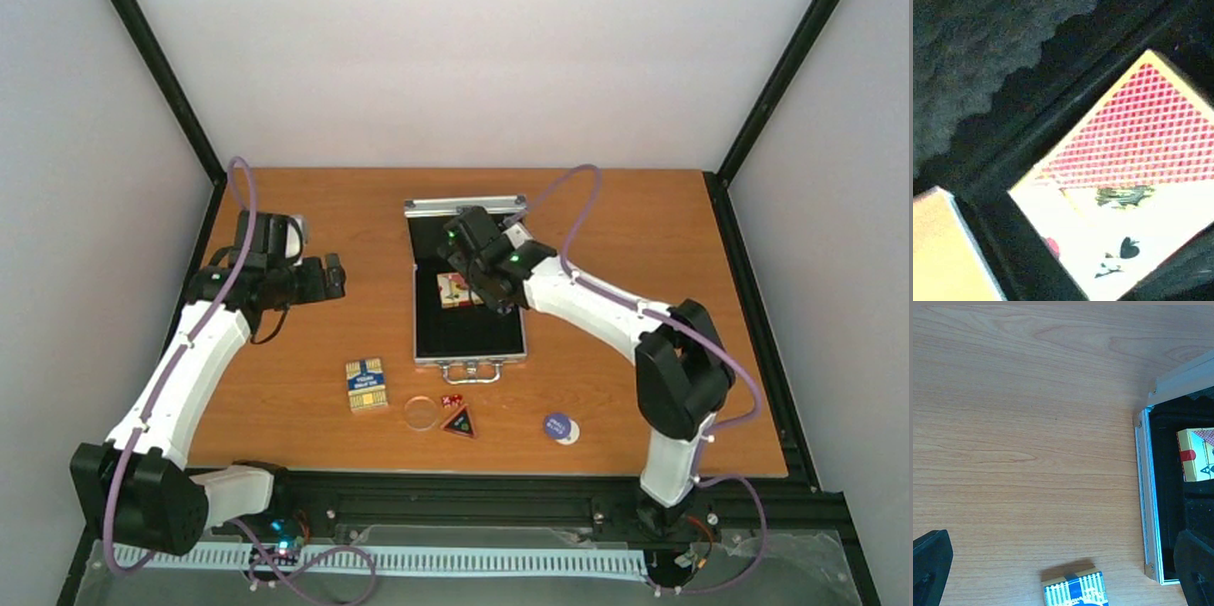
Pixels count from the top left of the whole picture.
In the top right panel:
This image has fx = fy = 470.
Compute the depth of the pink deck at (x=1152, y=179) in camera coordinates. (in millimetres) 183mm
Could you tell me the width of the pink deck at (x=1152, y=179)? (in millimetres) 64mm
